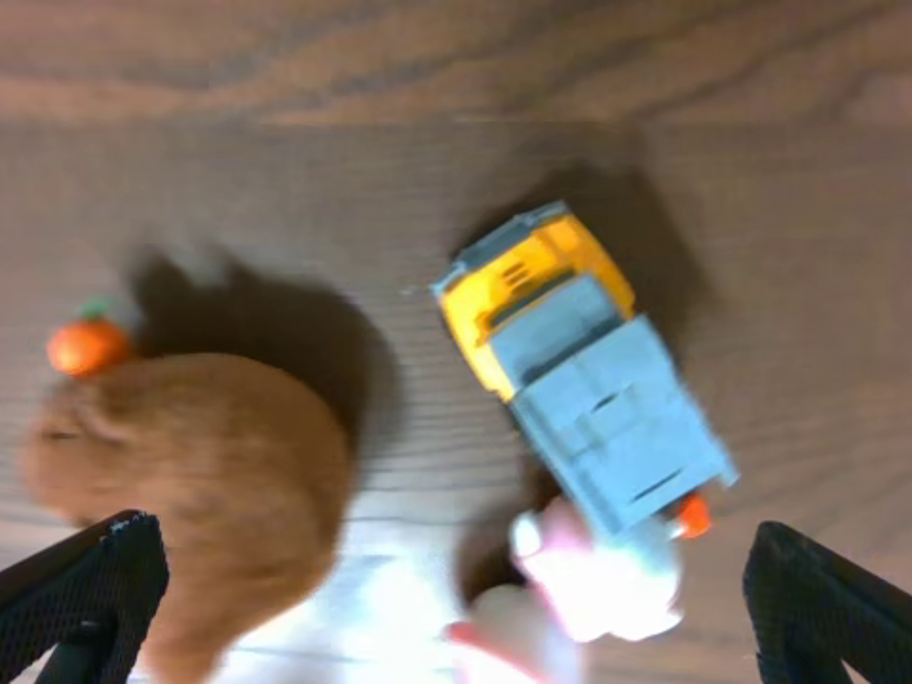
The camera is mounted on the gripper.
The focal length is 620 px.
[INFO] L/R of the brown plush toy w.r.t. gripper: Left.
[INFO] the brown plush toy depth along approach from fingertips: 3.5 in.
